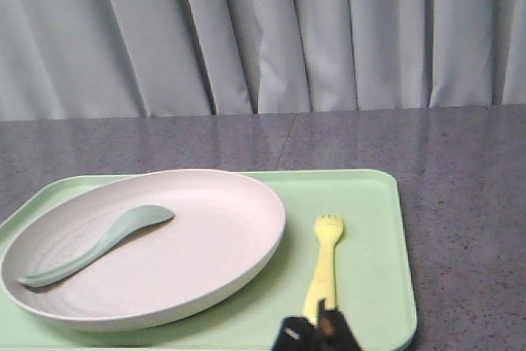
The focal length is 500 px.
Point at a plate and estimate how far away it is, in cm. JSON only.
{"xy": [162, 277], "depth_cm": 40.5}
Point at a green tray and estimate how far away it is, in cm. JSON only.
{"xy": [238, 329], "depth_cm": 35.1}
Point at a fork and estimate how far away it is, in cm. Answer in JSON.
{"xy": [330, 225], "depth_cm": 44.9}
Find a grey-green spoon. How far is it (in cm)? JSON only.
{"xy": [147, 215], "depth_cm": 46.8}
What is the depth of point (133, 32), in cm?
72.1
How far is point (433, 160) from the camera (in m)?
0.576
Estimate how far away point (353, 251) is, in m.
0.423
